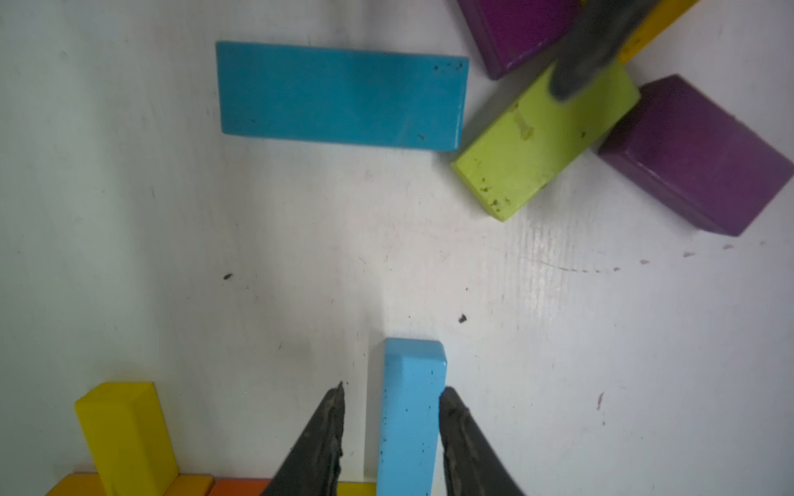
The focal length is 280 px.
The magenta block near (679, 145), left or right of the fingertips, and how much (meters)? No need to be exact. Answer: 0.10 m to the right
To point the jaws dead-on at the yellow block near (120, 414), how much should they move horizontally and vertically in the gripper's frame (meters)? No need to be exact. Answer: 0.14 m to the left / 0.05 m down
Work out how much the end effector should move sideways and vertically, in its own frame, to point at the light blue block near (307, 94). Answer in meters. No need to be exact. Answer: 0.03 m to the left / 0.09 m up
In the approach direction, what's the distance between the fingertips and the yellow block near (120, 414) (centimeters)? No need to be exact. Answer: 3 cm
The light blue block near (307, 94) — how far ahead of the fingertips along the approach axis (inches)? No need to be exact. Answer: 2 in
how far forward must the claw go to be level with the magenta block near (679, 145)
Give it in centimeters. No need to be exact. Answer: 4 cm
